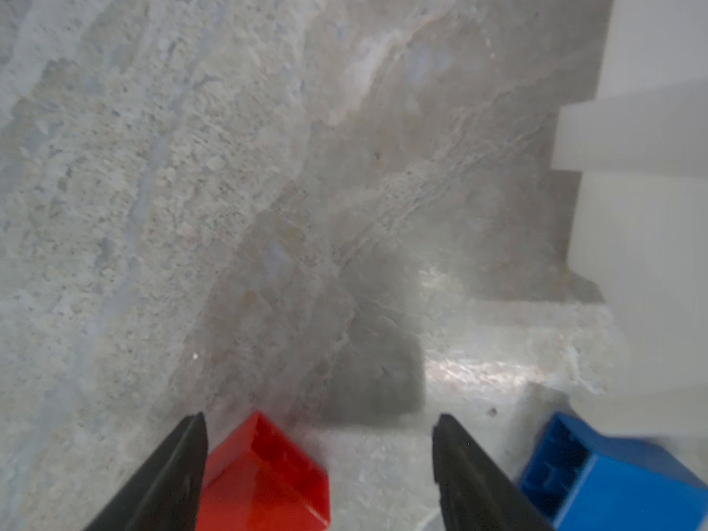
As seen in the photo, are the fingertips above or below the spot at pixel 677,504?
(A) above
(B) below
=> A
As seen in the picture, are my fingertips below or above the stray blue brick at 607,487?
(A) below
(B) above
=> B
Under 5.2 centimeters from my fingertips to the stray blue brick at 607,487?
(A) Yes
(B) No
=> B
